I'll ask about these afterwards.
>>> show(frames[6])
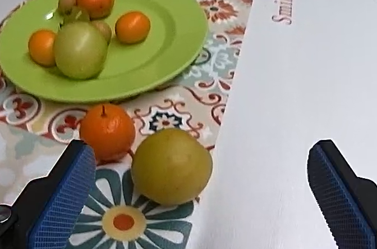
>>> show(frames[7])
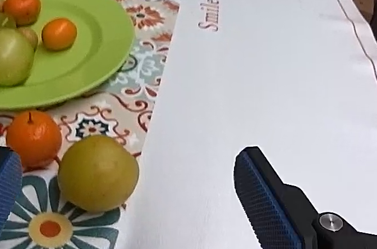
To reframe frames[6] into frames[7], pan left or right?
right
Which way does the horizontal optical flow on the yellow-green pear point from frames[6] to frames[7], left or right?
left
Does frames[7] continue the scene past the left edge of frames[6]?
no
